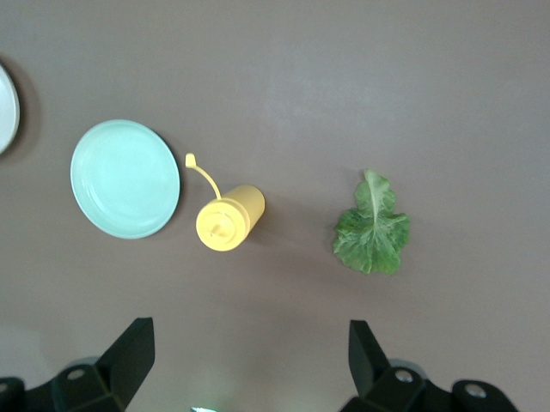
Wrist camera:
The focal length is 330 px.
The straight-line distance between the yellow bottle at pixel (226,221) and the green plate at pixel (125,175) is 28cm.
Between the yellow bottle and the green plate, the object deeper in the scene is the green plate.
Width-wise, the leaf at pixel (373,235) comes in at 11cm.
